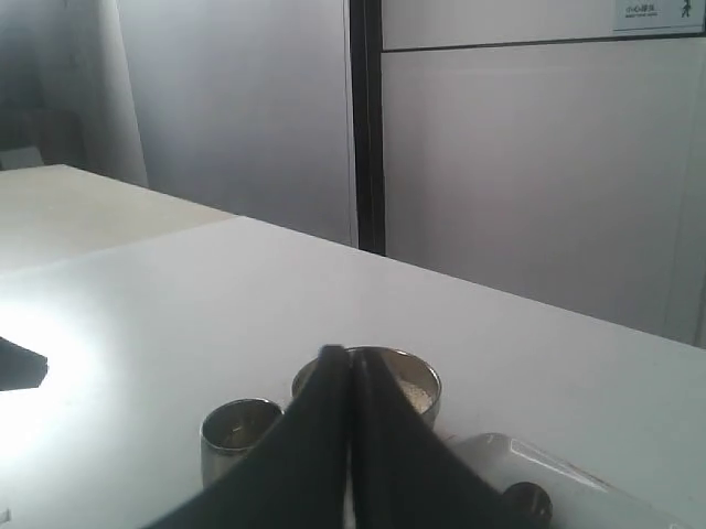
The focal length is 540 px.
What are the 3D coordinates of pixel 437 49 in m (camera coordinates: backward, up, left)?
(-1.207, 0.420, -0.189)

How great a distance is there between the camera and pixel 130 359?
73.6 cm

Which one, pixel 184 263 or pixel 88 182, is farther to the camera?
pixel 88 182

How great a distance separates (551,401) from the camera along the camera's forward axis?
0.57m

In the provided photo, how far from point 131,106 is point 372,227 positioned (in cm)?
137.6

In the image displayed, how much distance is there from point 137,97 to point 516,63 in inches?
65.86

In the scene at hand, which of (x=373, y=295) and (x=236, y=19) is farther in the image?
(x=236, y=19)

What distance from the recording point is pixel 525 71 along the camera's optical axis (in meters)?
1.07

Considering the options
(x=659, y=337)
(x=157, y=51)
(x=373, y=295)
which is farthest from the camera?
(x=157, y=51)

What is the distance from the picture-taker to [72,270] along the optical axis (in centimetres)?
113.7

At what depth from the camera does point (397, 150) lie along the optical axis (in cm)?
135.6

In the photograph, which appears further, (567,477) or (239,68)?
(239,68)

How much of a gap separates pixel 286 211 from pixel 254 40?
50.9cm

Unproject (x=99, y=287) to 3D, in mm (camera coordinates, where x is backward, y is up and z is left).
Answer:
(-1020, -90, 469)

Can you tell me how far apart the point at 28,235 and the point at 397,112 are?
100.7cm

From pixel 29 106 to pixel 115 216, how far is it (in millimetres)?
1540

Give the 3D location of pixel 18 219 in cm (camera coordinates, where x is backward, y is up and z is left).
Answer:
(-162.1, 5.7, 98.4)

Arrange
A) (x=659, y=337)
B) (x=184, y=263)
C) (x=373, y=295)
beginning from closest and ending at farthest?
(x=659, y=337)
(x=373, y=295)
(x=184, y=263)

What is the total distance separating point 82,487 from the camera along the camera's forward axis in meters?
0.51

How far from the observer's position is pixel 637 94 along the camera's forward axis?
0.94 meters

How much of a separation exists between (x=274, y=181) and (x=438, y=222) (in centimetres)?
60.8

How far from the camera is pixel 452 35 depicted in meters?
1.17

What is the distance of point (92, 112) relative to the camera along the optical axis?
2.61 m
